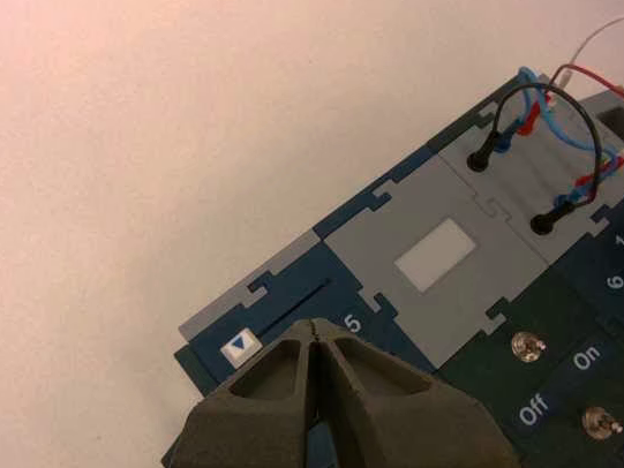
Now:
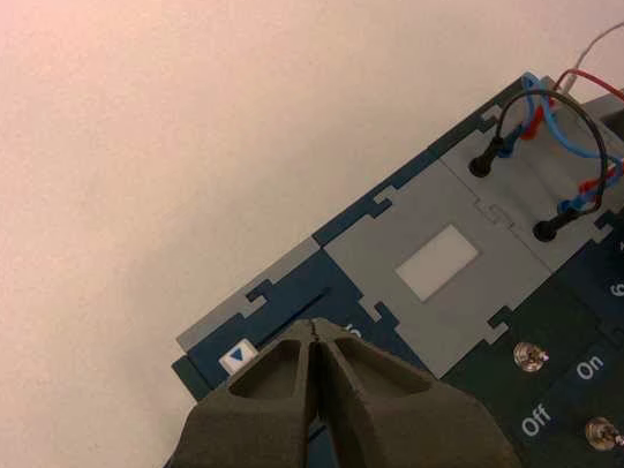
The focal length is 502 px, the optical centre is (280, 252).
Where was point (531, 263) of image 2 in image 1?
[528, 255]
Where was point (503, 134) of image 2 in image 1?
[500, 128]
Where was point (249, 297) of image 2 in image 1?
[250, 288]
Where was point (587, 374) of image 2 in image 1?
[584, 364]
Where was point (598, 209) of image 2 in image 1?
[591, 202]
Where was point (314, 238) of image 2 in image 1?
[314, 230]
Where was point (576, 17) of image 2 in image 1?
[572, 19]
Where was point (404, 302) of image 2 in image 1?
[403, 293]
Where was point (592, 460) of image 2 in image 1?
[589, 449]
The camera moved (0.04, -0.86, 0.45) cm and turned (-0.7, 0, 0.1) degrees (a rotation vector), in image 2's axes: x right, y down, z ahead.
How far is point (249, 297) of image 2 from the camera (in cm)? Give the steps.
In image 1: (250, 288)
Lens distortion: small
Without the rotation = (250, 288) rotated by (0.7, 0, -0.1) degrees = (250, 282)
Parallax in y = 282 - 297 = -15 px
Pixels from centre = 282 - 252 = 30 px
Depth = (focal length · move down - pixels from centre · move ahead) / parallax = (502 · (-0.86) - 30 · 0.45) / (-15) = (-431.72 - 13.5) / (-15) = -445.22 / (-15) = 29.7 cm
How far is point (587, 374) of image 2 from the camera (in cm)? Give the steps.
In image 1: (584, 364)
Lens distortion: small
Without the rotation = (584, 364) rotated by (0.7, 0, -0.1) degrees = (583, 357)
Parallax in y = 357 - 374 = -17 px
Pixels from centre = 357 - 252 = 105 px
Depth = (focal length · move down - pixels from centre · move ahead) / parallax = (502 · (-0.86) - 105 · 0.45) / (-17) = (-431.72 - 47.25) / (-17) = -478.97 / (-17) = 28.2 cm
